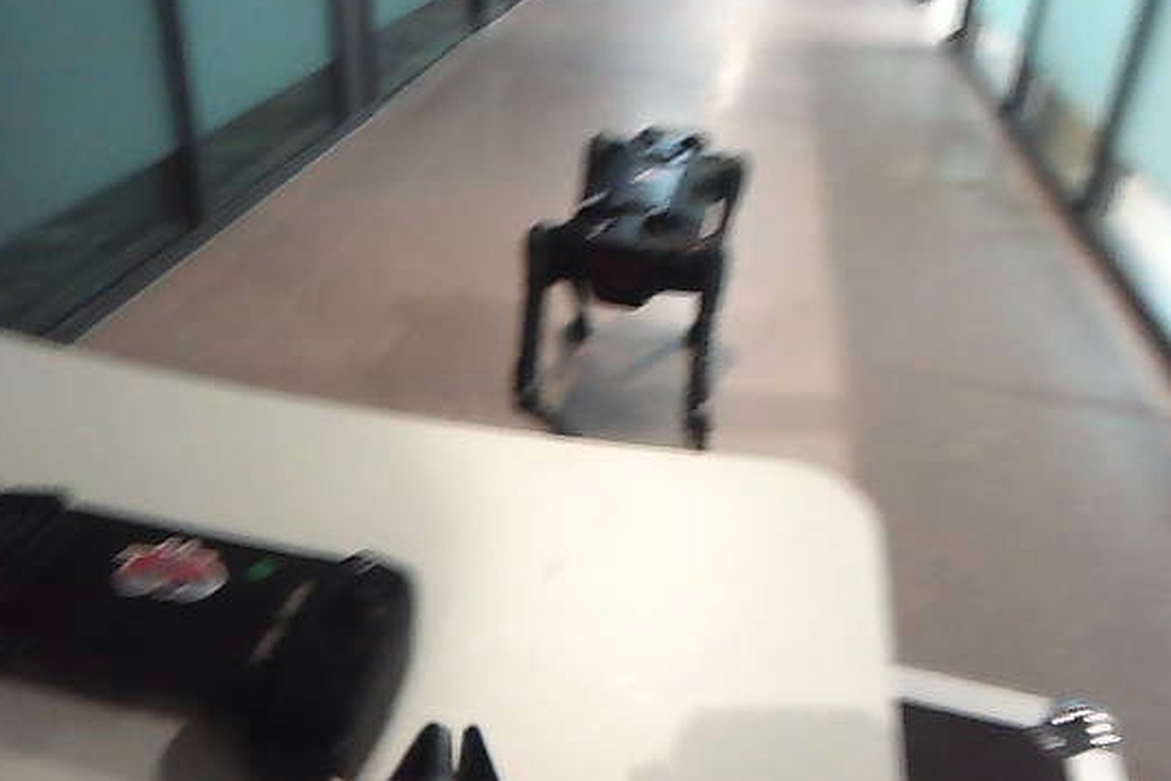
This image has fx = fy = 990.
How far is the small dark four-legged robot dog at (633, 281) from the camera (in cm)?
156.4
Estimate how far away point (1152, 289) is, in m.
2.480
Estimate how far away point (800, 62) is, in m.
4.648
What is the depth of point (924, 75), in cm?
455.7
